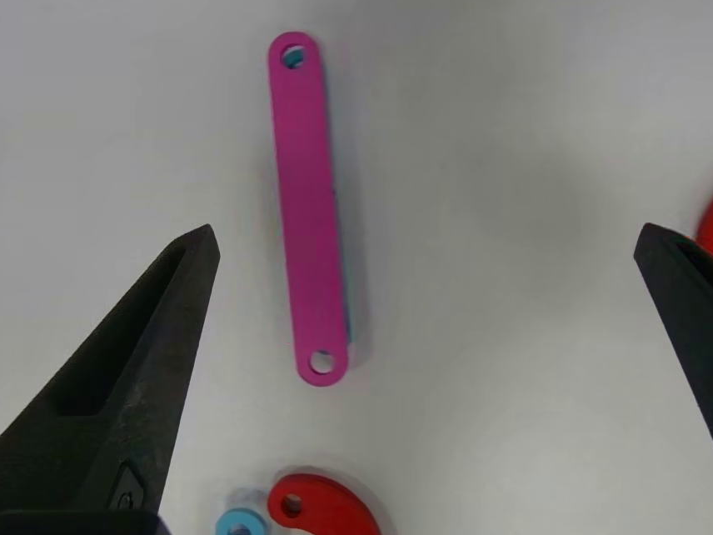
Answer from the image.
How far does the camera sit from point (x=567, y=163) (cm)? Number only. 20.2
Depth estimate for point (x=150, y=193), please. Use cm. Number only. 22.7
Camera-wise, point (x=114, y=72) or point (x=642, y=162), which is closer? point (x=642, y=162)
